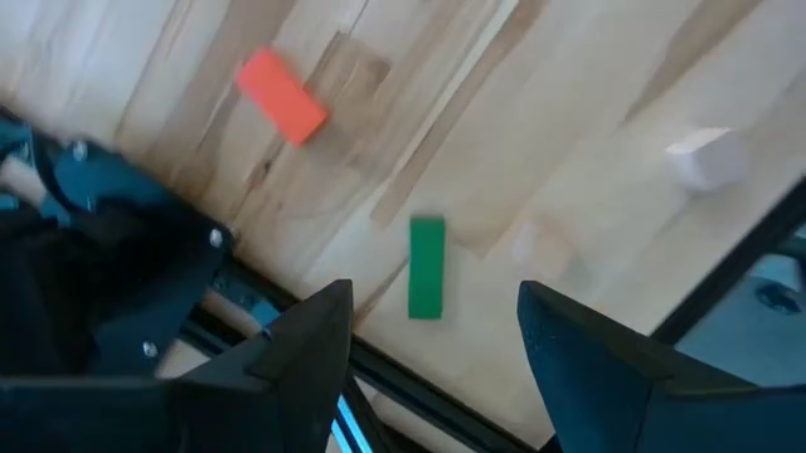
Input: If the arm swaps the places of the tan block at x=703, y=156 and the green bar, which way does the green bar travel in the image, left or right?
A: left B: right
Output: B
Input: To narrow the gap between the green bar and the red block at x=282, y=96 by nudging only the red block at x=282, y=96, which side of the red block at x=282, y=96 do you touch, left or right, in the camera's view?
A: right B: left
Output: B
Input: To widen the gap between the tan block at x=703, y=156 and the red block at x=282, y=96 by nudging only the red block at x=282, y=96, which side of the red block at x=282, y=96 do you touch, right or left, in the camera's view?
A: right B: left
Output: A
